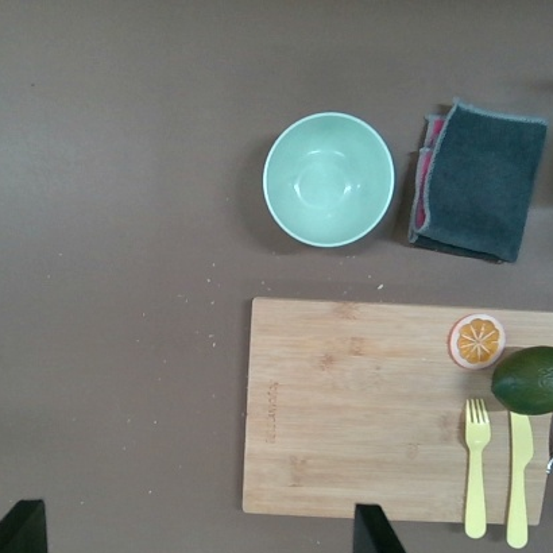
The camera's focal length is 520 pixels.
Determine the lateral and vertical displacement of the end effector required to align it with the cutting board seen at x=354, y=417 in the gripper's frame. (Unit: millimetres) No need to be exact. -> right 136 mm and down 82 mm
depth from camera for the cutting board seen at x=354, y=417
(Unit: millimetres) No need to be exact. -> about 553 mm
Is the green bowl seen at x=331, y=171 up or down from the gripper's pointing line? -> up
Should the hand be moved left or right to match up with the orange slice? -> right
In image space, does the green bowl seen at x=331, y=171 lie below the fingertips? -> no
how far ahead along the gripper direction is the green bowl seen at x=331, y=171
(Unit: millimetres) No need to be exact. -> about 364 mm
